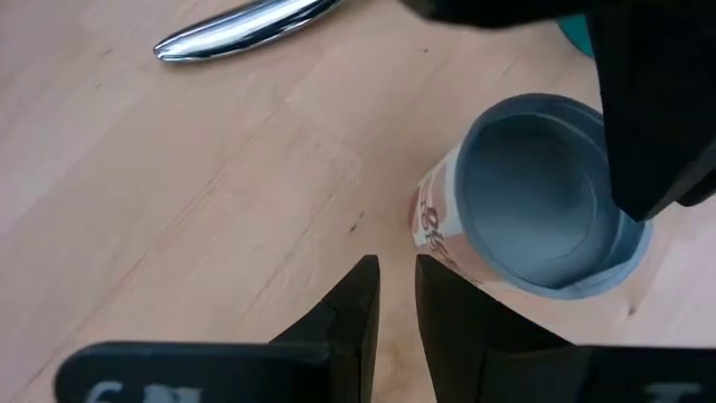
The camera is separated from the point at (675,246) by 6.9 inches.
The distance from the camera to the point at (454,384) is 2.8 inches.
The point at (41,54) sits 6.0 inches from the camera.
